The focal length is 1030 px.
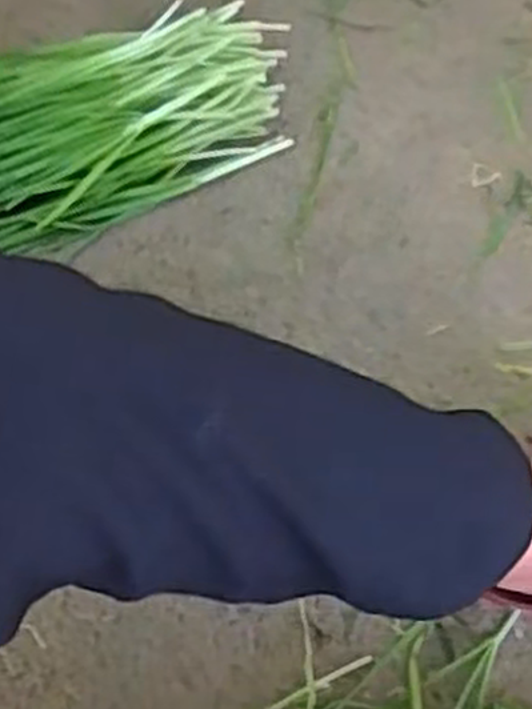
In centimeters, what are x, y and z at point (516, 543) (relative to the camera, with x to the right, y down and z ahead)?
(12.7, 9.5, 50.8)

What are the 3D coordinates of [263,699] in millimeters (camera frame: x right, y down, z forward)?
(-2, 211, 625)

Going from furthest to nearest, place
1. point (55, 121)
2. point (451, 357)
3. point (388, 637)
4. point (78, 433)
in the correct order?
point (55, 121) → point (451, 357) → point (388, 637) → point (78, 433)

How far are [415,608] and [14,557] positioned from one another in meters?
0.25

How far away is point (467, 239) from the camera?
74.6cm

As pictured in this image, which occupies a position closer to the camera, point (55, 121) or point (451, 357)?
point (451, 357)

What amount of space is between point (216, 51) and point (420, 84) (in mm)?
158

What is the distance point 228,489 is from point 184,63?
50.3 cm

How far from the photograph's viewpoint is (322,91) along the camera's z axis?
0.83 m

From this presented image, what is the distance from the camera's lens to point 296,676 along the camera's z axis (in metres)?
0.63

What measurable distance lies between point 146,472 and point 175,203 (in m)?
0.47

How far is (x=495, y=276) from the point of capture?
0.73m

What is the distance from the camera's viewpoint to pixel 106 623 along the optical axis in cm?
65.4

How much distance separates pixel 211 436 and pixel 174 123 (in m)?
0.47

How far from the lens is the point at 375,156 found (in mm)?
790

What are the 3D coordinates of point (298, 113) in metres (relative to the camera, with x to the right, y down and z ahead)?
(0.026, -0.186, 0.819)

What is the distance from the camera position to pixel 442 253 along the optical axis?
744mm

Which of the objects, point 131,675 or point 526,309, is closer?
point 131,675

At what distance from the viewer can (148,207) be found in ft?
2.61

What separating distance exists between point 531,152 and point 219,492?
496 millimetres

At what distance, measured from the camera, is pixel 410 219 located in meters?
0.76

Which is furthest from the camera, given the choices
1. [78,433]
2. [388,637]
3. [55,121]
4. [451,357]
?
[55,121]

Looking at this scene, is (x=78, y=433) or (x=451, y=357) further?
(x=451, y=357)
